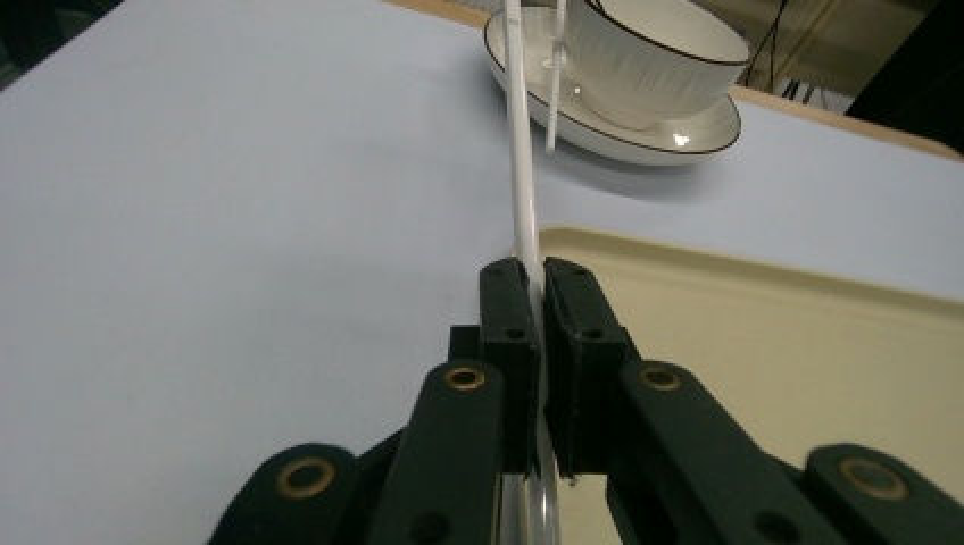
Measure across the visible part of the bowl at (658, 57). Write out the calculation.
True span ≈ 9.6 cm
Opposite edges: (571, 64), (744, 64)
Apparent span = 744 − 571 = 173 px
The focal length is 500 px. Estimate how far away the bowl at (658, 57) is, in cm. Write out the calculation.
Depth = focal length × true span / apparent span = 500 × 9.6 / 173 = 27.7 cm
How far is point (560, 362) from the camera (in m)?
0.085
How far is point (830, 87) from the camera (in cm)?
155.3
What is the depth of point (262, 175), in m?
0.222
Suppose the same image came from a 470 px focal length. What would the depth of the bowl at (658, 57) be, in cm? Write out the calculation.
Depth = focal length × true span / apparent span = 470 × 9.6 / 173 = 26.1 cm
